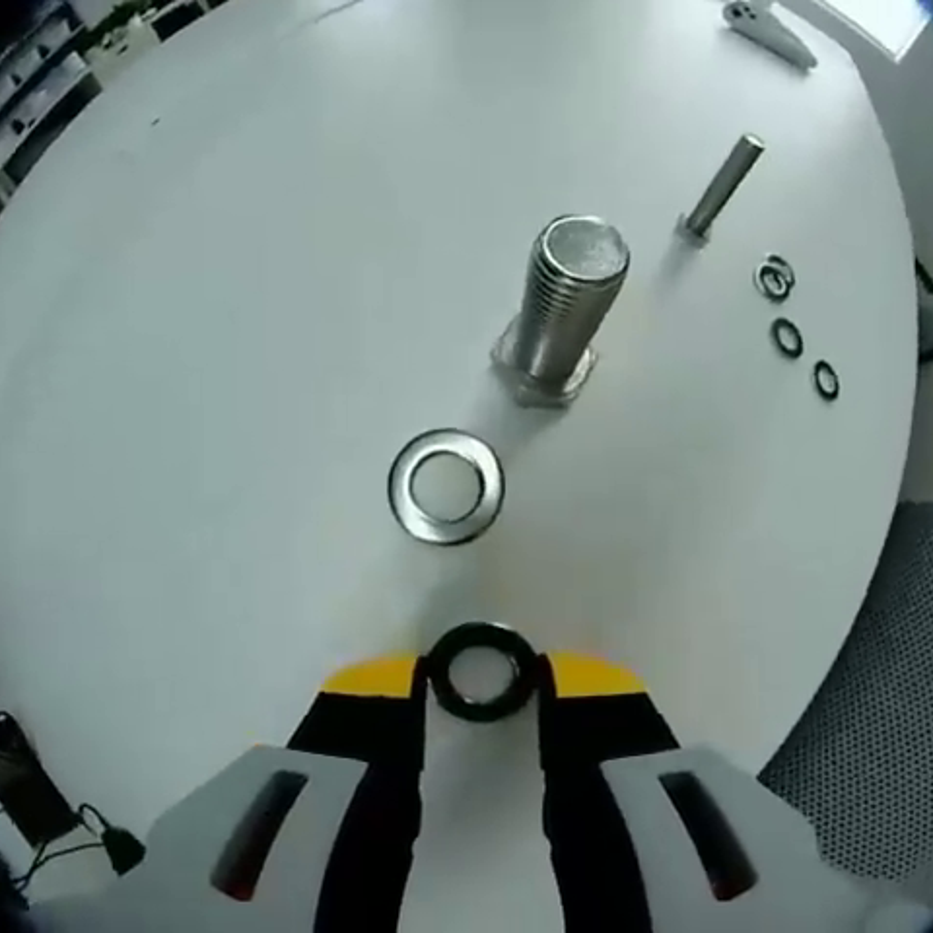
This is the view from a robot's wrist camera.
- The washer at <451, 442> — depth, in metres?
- Close to 0.132 m.
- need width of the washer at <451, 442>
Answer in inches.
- It measures about 1.4 in.
